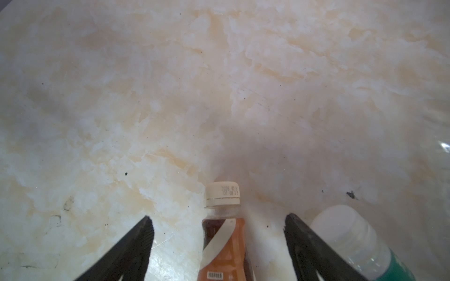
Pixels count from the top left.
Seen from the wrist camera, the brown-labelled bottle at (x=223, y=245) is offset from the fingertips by 0.2 inches to the right.
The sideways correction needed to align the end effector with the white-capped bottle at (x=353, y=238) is 3.7 inches to the right.
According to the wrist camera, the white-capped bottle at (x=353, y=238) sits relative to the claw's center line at 0.8 inches down.
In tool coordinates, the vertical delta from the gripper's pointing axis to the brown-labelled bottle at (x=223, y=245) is 1.6 inches down.
